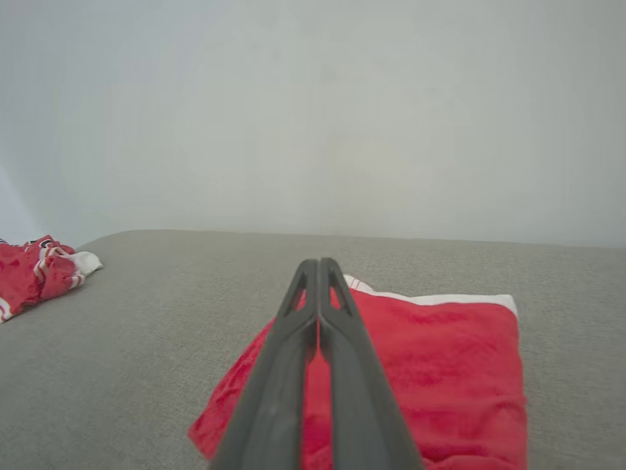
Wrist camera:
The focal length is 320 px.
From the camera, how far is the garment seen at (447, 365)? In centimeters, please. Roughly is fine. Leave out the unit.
19
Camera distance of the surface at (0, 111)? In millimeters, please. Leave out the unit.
840
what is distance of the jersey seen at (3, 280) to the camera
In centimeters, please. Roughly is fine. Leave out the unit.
40
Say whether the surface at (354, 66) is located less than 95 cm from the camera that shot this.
Yes
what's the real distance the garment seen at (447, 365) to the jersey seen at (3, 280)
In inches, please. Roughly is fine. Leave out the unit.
20
